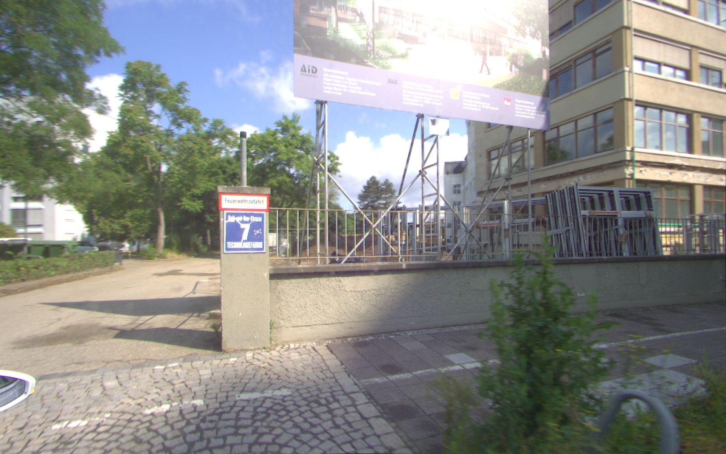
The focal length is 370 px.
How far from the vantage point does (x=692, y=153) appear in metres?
22.3

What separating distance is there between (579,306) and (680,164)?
21.5 m

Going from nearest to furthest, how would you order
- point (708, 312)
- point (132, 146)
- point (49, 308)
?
point (708, 312)
point (49, 308)
point (132, 146)

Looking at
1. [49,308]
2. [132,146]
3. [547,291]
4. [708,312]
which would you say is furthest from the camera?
[132,146]

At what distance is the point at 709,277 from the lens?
26.5 ft

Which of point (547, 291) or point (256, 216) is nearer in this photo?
point (256, 216)

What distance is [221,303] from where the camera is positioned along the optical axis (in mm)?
8620

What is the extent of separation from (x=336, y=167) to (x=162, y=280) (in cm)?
1905

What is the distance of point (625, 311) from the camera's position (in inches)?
283

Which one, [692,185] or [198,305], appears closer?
[198,305]

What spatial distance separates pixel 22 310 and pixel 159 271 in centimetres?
1169

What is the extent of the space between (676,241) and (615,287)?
64.3 ft

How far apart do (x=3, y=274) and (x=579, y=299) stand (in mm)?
15175

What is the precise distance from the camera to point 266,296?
500cm

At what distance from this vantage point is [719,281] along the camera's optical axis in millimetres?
8167

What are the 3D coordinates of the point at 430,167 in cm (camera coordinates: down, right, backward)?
(-112, 116, -646)

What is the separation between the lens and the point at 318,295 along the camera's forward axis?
5.22 meters

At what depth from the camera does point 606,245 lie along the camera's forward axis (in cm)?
894

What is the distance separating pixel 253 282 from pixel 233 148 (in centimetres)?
174

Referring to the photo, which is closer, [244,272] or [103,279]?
[244,272]

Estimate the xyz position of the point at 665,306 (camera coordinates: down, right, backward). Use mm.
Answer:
(1425, 6186, -7595)

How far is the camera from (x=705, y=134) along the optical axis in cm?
2295

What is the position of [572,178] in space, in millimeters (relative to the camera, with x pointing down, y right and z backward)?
(-3375, 13219, -23467)
